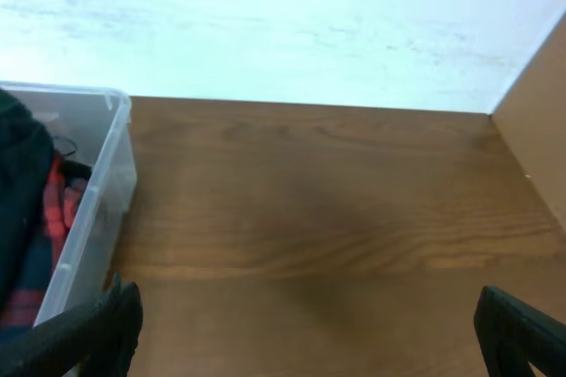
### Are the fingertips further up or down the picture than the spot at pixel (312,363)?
up

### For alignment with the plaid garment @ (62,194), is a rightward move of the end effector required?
nope

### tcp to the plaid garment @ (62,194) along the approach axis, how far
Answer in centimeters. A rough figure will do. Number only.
23

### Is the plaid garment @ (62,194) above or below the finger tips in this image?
above

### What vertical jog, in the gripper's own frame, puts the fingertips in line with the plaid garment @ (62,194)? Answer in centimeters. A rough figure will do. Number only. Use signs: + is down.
8

